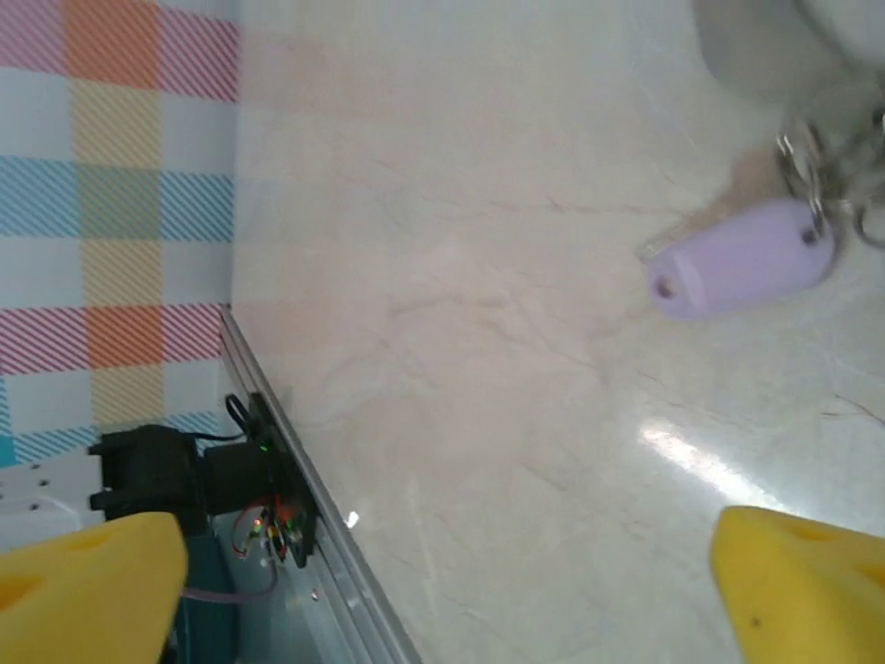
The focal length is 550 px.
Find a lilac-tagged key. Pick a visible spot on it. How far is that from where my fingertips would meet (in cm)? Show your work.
Where the fingertips would meet: at (444, 538), depth ≈ 9.3 cm
Lilac-tagged key: at (764, 255), depth ≈ 13.1 cm
Ahead = object depth − fingertip depth = 13.1 − 9.3 = 3.8 cm
Right of the fingertips ≈ 7.8 cm
Down from the fingertips ≈ -5.4 cm
Total distance = √(ahead² + right² + down²) = √(3.8² + 7.8² + (-5.4)²) = 10.2 cm
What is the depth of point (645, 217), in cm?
16.1
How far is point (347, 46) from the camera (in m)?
0.338
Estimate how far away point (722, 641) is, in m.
0.147
